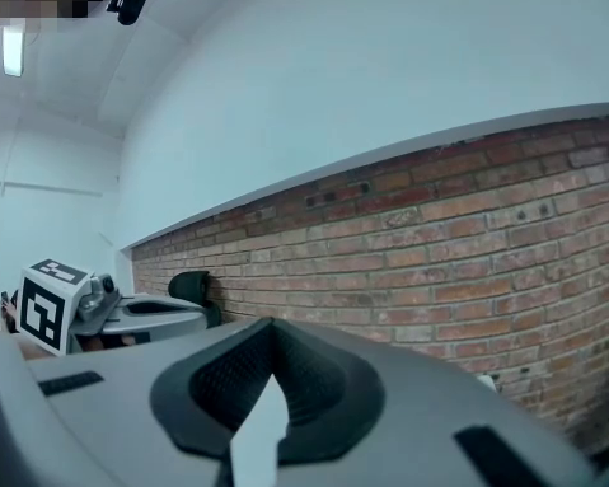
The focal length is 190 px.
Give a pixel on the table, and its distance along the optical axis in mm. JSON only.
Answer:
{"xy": [162, 321], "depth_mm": 150}

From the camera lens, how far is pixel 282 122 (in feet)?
1.780

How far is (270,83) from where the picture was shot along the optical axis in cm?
55.9

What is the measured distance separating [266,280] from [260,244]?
148 millimetres

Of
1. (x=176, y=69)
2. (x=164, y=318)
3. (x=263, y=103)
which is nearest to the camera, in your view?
(x=164, y=318)

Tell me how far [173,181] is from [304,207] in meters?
0.777

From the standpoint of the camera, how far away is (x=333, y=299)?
635mm

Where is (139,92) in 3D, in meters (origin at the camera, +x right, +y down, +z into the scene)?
(-1.720, -1.592, 1.232)

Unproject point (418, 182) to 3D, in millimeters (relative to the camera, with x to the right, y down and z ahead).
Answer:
(333, -170, 502)

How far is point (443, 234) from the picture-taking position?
1.578 ft

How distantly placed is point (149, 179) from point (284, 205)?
1.124 metres

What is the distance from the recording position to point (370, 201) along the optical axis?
1.875 feet

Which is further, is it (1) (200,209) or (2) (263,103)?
(1) (200,209)

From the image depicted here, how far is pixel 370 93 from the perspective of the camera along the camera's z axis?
416mm

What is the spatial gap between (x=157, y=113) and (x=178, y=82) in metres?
0.349

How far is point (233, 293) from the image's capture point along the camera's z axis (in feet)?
2.818

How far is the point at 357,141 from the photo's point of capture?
44.5 cm

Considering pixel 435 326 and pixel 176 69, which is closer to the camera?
pixel 435 326
